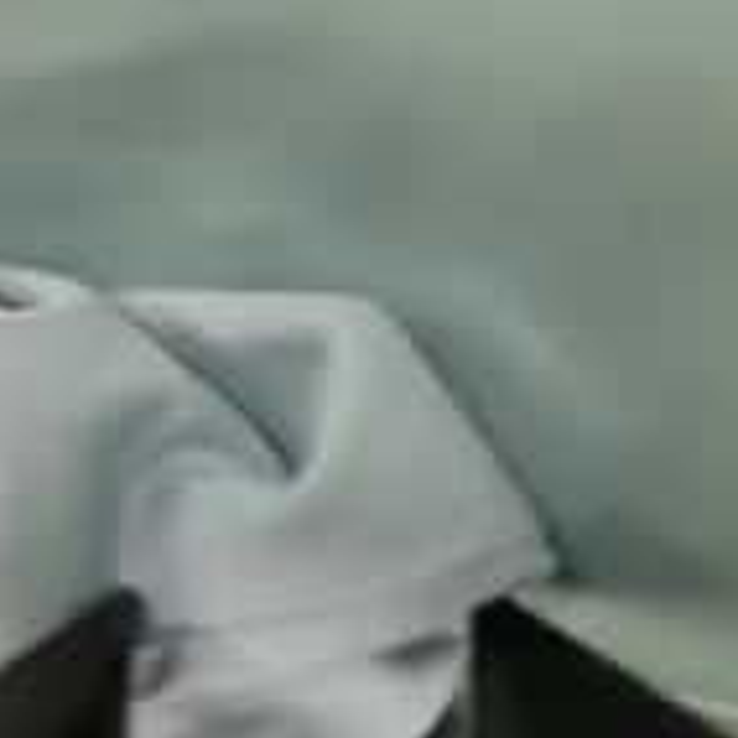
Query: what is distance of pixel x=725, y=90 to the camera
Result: 133 mm
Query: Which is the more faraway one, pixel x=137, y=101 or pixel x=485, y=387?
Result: Pixel x=137, y=101
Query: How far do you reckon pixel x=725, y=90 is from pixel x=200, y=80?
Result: 70 mm
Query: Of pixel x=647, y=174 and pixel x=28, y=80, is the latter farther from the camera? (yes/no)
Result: Yes
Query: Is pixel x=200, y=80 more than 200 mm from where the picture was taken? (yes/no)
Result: No
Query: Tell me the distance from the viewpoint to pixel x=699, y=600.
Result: 164 mm
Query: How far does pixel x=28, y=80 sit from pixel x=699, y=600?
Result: 134 mm
